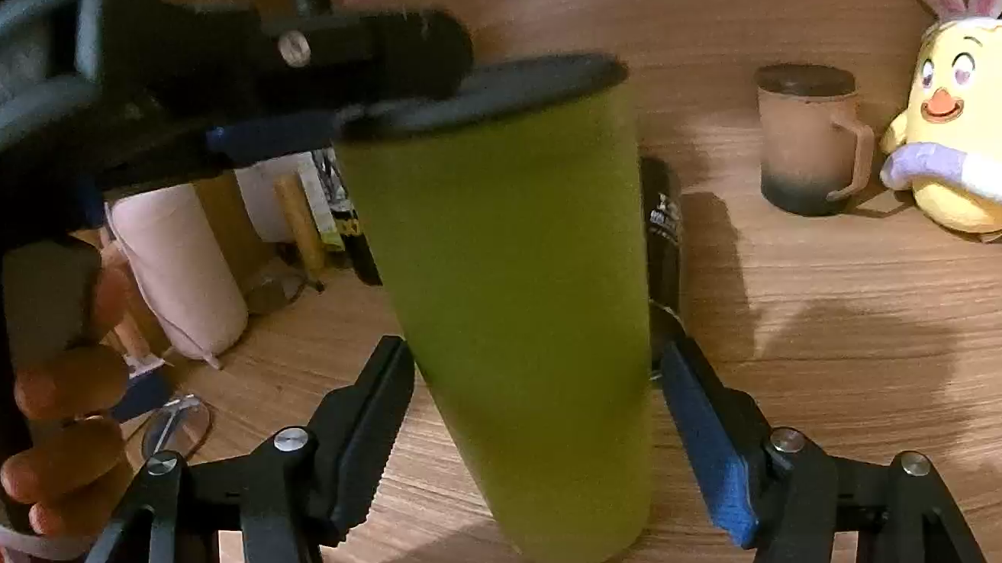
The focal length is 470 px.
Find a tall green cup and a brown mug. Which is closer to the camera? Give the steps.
Tall green cup: at (497, 200), depth ~ 7.6 cm
Brown mug: at (815, 141), depth ~ 31.6 cm
Depths: 7.6 < 31.6
Closer: tall green cup
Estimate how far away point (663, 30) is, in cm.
40.2
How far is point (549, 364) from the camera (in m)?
0.09
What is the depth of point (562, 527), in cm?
12.4
